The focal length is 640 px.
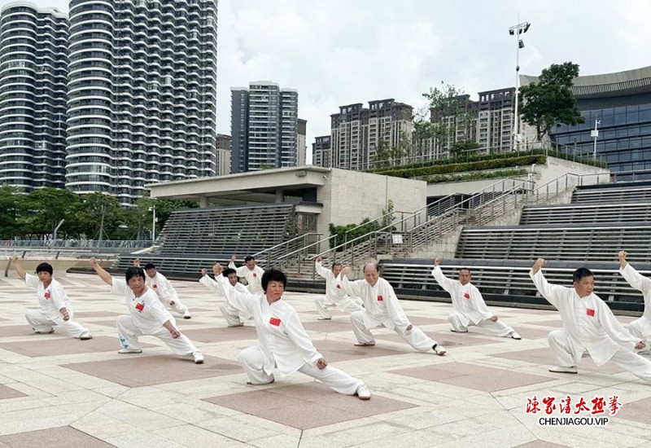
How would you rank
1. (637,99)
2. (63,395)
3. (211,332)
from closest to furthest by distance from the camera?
(63,395) < (211,332) < (637,99)

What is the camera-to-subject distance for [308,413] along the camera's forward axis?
555 centimetres

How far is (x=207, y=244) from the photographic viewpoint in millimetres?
32688

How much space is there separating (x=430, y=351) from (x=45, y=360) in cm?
516

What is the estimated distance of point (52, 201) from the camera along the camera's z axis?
71438mm

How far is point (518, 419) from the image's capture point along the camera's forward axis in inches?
214

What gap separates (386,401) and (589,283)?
2.92m

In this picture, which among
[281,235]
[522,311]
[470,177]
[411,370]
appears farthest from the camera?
[470,177]

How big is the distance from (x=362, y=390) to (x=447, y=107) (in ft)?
146

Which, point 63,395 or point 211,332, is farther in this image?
point 211,332

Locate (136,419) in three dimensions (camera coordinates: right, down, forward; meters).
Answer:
(-1.55, 1.60, 5.22)

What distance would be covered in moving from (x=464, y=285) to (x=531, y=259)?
11.9 metres

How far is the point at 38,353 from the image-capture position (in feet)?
27.8

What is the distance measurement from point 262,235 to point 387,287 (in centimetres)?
2029

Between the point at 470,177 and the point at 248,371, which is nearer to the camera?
the point at 248,371

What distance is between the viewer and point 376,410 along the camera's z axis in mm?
5648

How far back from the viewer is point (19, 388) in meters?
6.32

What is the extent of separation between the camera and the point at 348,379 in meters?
6.22

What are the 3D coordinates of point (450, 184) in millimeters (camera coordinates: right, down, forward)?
(7476, -2362, 38188)

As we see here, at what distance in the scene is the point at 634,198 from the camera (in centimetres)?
2884

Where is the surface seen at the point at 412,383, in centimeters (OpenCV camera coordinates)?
(94, 172, 688)

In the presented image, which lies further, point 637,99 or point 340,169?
point 637,99

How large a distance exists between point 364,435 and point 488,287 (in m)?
15.1
